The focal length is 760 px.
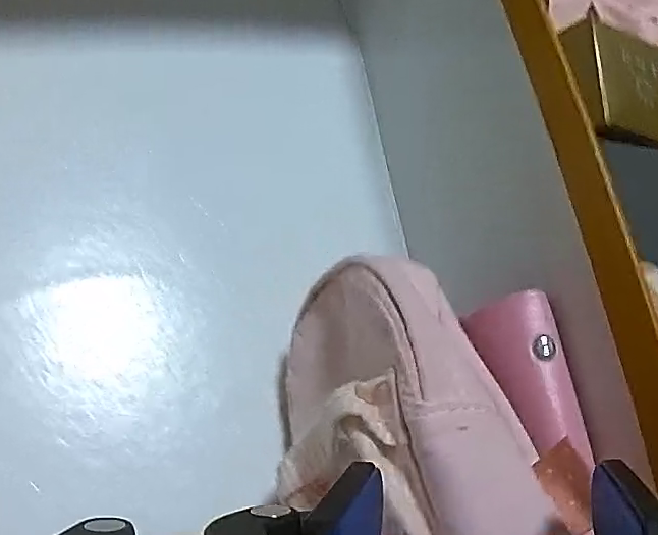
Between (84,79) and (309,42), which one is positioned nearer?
(84,79)

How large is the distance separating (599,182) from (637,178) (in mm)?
138

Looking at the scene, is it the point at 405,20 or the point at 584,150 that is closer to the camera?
the point at 584,150

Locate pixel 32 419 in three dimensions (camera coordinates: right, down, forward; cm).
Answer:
(-9.8, 4.7, 23.0)

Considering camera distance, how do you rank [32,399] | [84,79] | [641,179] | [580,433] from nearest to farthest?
1. [580,433]
2. [32,399]
3. [84,79]
4. [641,179]

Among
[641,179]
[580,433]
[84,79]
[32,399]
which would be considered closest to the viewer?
[580,433]

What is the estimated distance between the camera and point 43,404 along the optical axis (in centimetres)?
23.3

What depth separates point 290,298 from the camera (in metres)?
0.28

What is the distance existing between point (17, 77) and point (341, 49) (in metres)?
0.14

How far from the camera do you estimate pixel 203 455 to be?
0.798 feet

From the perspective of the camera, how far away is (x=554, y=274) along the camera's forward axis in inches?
8.44

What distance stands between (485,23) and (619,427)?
5.43 inches

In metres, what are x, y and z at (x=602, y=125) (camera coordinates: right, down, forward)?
(0.120, -0.065, 0.321)

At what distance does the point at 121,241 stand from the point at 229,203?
44 millimetres

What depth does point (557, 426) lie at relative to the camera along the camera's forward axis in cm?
19.9

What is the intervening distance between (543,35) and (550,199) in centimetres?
5.0

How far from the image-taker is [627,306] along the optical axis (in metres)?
0.19

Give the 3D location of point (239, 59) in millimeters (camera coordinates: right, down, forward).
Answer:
(-40, -87, 314)

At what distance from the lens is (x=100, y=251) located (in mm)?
261

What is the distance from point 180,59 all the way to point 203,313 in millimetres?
110

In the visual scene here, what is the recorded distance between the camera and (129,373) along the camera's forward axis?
247 mm

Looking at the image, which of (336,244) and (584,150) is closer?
(584,150)

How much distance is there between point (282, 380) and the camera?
0.26 m
